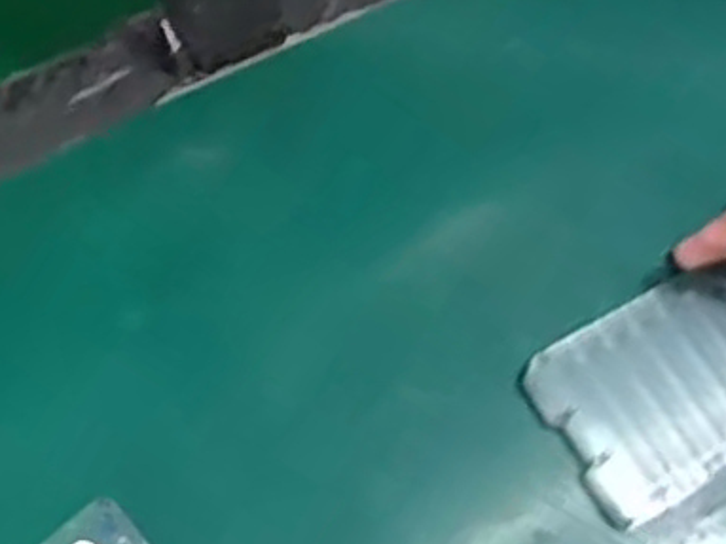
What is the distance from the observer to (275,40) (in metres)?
0.51

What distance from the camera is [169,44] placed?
504mm

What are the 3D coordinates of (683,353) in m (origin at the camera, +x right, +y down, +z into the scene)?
(0.118, 0.030, 0.445)

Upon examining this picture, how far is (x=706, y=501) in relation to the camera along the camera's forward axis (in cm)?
43.1

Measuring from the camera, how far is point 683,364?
17.48 inches

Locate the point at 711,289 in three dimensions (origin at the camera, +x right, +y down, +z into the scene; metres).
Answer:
(0.132, 0.006, 0.457)

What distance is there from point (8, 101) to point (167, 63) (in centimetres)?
7.0

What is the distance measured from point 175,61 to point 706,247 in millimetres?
229

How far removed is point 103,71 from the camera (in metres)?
0.50

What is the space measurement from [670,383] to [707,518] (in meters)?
0.05

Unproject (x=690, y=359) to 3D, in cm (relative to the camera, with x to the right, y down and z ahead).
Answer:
(12.0, 3.2, 44.4)

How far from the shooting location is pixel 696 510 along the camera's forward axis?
430mm

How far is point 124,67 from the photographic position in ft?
1.64

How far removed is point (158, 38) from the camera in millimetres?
508

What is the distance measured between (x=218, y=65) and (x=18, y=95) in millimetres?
87

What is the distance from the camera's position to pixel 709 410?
44.1 centimetres
